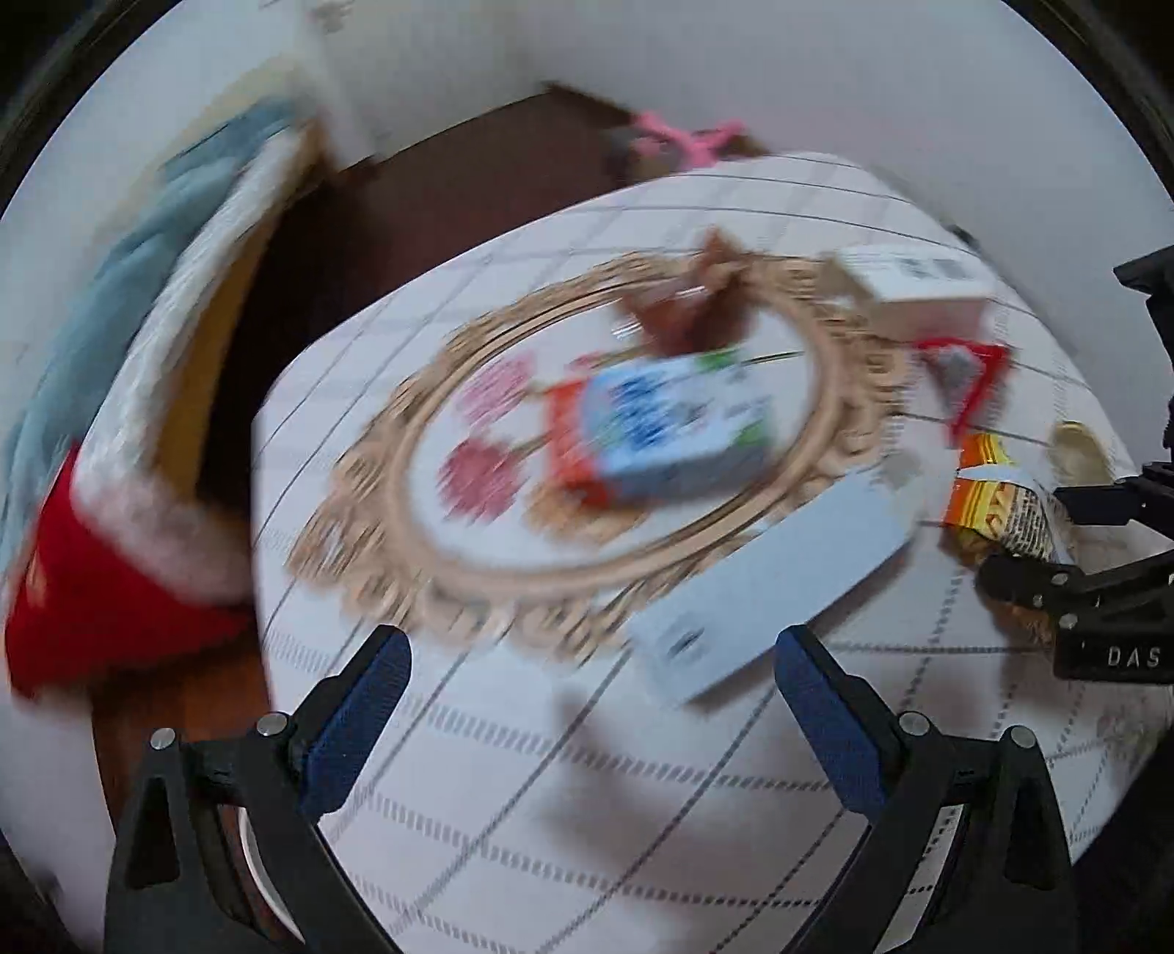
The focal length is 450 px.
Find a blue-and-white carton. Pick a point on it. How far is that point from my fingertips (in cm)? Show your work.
Where the fingertips would meet: pixel (589, 614), depth: about 13.1 cm
Blue-and-white carton: pixel (676, 434), depth: about 17.0 cm
Forward = object depth - fingertip depth = 17.0 - 13.1 = 3.9 cm
Right of the fingertips: about 3.3 cm
Down from the fingertips: about -5.9 cm
Straight-line distance = sqrt(forward^2 + right^2 + down^2) = sqrt(3.9^2 + 3.3^2 + (-5.9)^2) = 7.8 cm
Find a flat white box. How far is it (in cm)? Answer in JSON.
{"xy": [771, 587], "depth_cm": 14.2}
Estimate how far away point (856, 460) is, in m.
0.18
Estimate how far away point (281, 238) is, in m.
1.47
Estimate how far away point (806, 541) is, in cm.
14.5
